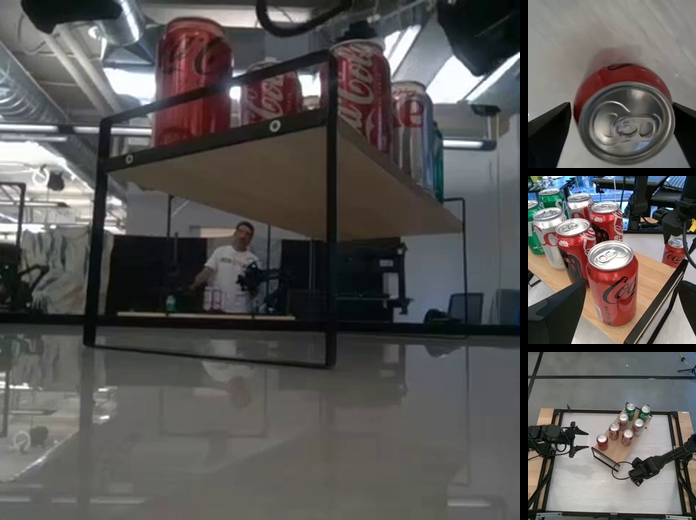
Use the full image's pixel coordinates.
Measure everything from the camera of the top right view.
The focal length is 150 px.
Fingertips to the red cola can at (624, 118), what's the distance?
1.9 cm.

